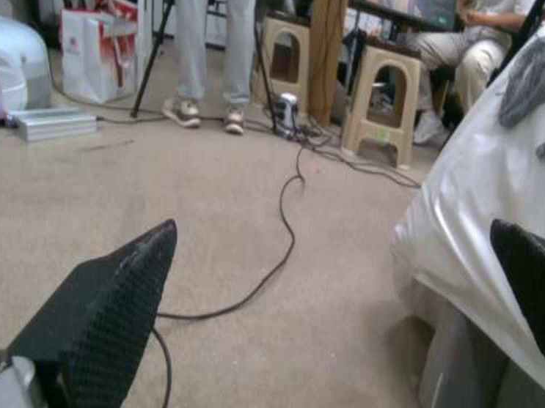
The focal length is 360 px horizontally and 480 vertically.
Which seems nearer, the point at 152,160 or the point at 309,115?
the point at 152,160

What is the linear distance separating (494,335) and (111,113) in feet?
5.008

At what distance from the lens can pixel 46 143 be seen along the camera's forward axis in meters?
1.230

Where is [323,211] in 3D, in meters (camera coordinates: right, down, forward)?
(0.172, 0.020, 1.200)

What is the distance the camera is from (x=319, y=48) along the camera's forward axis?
6.838 feet

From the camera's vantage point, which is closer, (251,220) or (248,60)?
(251,220)

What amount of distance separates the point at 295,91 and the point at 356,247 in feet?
4.109

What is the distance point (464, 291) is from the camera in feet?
1.609

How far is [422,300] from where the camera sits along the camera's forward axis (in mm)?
739

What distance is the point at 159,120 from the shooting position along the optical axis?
161.7 cm

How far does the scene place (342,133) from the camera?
1.817 meters

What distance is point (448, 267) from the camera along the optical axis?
51.1cm

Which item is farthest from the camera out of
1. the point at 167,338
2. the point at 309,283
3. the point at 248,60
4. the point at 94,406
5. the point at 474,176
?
the point at 248,60

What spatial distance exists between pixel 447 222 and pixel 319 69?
5.595ft

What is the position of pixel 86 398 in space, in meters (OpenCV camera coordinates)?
(-0.039, 0.031, 0.078)

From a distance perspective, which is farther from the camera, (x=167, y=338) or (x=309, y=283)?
(x=309, y=283)

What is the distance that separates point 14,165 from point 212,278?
67.3 cm

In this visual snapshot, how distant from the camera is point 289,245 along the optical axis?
992 mm

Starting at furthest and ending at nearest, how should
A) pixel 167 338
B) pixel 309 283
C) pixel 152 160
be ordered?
pixel 152 160 > pixel 309 283 > pixel 167 338

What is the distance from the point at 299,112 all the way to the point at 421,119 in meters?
0.762

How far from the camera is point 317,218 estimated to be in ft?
3.778

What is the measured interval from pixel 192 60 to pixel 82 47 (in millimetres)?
447

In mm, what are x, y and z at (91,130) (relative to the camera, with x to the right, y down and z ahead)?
(-654, -198, 1378)
